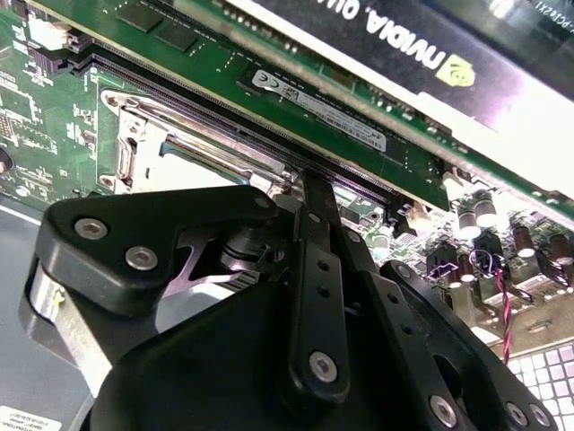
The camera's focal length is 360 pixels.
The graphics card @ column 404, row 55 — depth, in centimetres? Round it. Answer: 5 cm
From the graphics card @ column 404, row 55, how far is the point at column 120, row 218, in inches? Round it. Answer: 3 in
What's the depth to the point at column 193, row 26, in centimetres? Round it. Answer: 11 cm
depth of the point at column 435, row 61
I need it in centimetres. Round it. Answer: 5 cm
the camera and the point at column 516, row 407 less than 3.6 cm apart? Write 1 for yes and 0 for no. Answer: 0
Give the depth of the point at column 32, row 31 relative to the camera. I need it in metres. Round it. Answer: 0.11 m
